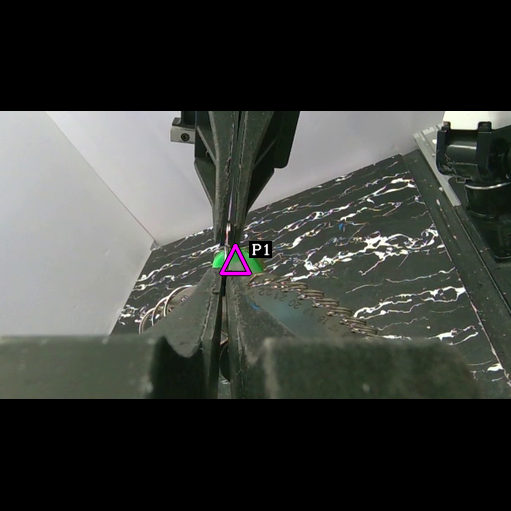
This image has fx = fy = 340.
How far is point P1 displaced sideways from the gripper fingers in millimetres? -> Roughly 5 millimeters right.
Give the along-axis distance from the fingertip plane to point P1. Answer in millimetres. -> 12 millimeters more.
